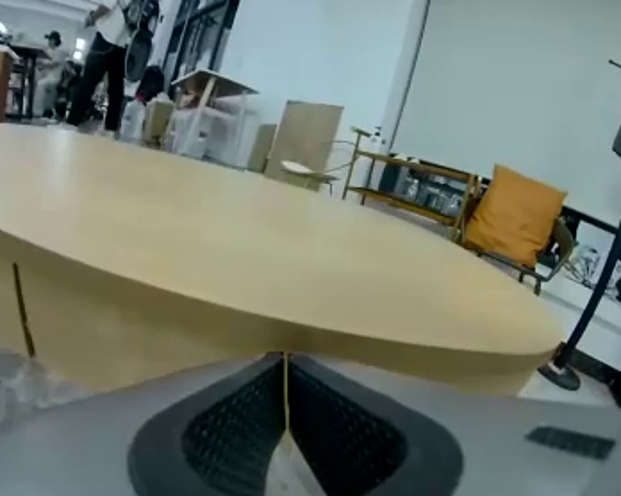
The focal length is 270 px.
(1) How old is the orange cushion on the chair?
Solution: The photo can't show how old the cushion is.
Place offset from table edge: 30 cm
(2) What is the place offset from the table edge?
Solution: The place offset from the table edge is 30 cm.
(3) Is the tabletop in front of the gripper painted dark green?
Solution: No, the tabletop is a light wood colour.
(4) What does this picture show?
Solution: A tilted view over a light wooden table in a white-walled room, with a gripper at the bottom, a cart and a chair with a cushion behind the table, and people in the background at the left.
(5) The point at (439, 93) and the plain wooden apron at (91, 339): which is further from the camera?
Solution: the point at (439, 93)
